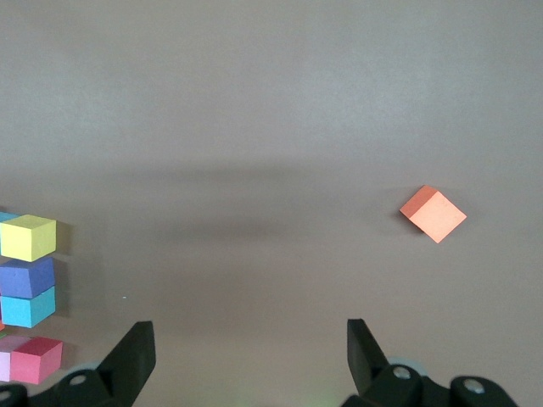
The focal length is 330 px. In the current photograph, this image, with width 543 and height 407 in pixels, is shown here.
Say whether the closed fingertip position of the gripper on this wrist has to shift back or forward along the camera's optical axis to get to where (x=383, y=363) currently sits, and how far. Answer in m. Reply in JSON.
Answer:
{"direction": "back", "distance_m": 0.051}

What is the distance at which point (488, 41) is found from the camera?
48.9cm

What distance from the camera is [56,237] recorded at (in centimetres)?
63.9

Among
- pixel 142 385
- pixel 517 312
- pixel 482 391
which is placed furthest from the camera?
pixel 517 312

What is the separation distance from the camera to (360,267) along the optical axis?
0.589 m

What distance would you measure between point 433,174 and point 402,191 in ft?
0.181

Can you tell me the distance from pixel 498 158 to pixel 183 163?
20.64 inches

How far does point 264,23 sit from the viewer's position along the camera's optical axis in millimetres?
517

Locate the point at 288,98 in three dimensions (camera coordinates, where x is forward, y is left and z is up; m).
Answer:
(0.539, -0.024, 0.174)

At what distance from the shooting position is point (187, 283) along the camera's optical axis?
0.632 meters

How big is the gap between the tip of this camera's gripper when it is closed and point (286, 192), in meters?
0.419

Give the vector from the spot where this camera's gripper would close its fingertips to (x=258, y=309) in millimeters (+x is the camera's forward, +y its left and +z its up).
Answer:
(465, 18, -142)

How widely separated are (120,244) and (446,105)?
0.625 m

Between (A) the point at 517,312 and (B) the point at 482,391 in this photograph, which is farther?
(A) the point at 517,312

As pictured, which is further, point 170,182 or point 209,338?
point 209,338

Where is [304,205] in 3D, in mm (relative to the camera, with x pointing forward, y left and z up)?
(575, -53, -1)

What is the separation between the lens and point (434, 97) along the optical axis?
0.514 m

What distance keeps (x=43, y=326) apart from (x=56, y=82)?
19.75 inches

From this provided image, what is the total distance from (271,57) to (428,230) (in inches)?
14.59

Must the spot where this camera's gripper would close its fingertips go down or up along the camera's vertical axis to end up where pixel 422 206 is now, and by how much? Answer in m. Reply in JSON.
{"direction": "up", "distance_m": 0.057}

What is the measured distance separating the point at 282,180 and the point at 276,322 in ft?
0.907

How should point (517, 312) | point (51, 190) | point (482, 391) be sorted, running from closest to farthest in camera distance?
1. point (482, 391)
2. point (517, 312)
3. point (51, 190)

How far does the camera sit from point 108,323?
67.2cm

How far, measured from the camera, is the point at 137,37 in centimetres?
54.2

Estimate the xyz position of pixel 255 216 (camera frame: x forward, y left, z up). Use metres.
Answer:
(0.588, 0.032, -0.021)

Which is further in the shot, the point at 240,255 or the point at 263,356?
the point at 263,356

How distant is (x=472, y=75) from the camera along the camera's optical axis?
501 mm
